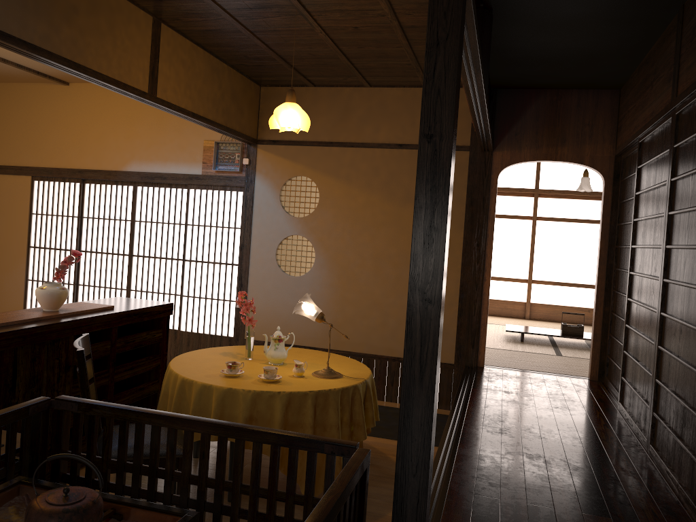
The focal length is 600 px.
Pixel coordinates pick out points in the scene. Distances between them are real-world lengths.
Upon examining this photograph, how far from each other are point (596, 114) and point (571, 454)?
3.20 meters

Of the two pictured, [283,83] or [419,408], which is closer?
[419,408]

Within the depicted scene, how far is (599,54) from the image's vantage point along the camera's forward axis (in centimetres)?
439

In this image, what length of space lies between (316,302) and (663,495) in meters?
3.67

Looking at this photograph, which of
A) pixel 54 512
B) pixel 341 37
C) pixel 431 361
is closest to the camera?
pixel 54 512

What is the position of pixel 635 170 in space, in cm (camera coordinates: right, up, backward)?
(227, 57, -476)

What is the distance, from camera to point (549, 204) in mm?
13541

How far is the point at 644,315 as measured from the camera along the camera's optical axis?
3.91 m

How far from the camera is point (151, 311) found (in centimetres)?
434

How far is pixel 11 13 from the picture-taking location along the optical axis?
10.2ft

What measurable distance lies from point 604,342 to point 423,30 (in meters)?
3.14

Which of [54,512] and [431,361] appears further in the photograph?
[431,361]

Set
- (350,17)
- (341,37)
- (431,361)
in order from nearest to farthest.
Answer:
1. (431,361)
2. (350,17)
3. (341,37)

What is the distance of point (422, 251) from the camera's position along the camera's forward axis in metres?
1.85

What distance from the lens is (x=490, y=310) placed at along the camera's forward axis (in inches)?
382

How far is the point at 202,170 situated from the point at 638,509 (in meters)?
5.00

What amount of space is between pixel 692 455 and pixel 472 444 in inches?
43.9

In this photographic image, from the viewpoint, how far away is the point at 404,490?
6.10 ft

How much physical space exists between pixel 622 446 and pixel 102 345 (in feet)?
10.7

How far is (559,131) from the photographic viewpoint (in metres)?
5.43

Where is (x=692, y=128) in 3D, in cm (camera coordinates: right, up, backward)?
(181, 60, -316)

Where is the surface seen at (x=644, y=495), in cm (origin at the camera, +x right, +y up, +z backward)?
(142, -120, -288)

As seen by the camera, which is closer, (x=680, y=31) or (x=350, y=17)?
(x=680, y=31)
